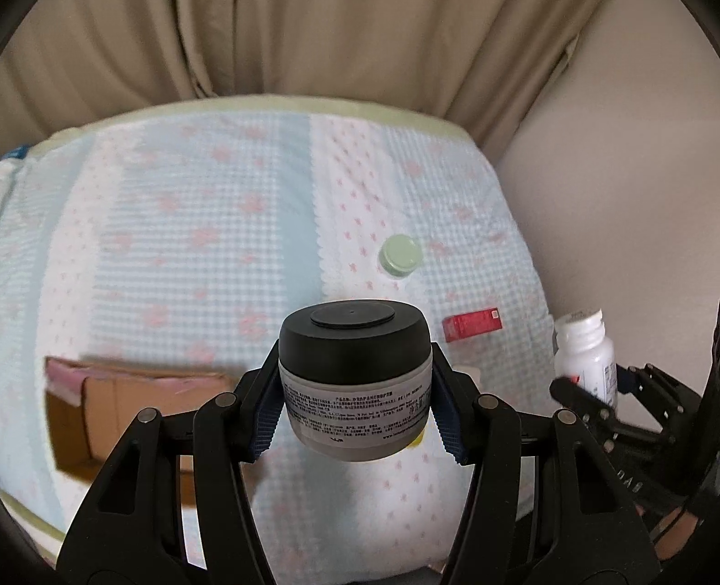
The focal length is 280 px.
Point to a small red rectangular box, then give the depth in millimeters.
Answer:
(472, 325), 458 millimeters

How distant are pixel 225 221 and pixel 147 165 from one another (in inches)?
10.16

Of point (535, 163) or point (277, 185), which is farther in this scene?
point (535, 163)

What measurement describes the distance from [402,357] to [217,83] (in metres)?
0.877

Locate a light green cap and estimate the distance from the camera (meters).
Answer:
(399, 257), 0.466 meters

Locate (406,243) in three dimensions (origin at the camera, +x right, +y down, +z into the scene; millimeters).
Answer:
(79, -84, 476)

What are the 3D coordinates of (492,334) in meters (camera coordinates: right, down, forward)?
(0.257, 0.085, 0.503)

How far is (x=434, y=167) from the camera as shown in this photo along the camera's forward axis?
2.029 feet

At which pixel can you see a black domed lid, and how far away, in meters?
(353, 348), 0.078 meters

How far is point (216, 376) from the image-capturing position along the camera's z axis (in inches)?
11.25

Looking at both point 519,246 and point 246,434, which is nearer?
point 246,434

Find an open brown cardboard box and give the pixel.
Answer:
(129, 417)

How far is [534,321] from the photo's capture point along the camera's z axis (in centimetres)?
53.8

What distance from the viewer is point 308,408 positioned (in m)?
0.082

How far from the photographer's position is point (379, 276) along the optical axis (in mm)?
487

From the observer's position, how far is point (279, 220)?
1.544ft

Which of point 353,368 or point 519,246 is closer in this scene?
point 353,368

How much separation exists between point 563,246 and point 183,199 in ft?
3.029

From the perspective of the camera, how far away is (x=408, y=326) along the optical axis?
8.6cm

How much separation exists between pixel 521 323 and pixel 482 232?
222mm

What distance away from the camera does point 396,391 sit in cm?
8.1
